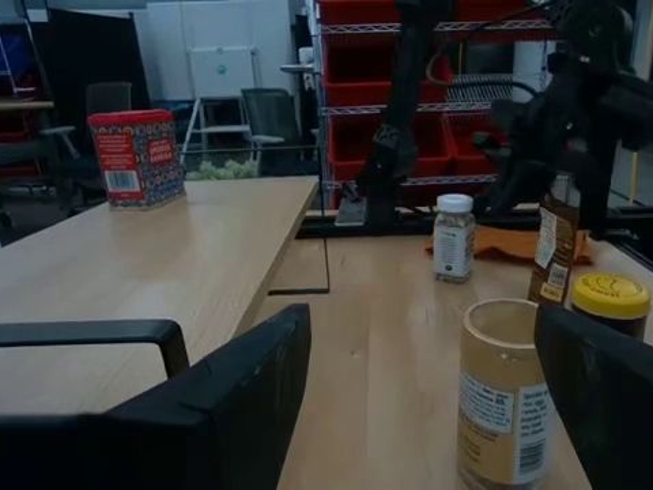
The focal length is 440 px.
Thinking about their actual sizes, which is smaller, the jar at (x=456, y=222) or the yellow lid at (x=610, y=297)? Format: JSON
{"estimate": "yellow lid"}
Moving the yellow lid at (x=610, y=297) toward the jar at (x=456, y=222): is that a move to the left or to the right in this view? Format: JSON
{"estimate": "left"}
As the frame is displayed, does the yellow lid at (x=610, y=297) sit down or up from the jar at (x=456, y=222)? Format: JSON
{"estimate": "down"}
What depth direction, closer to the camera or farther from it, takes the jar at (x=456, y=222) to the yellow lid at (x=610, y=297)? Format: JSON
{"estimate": "closer"}
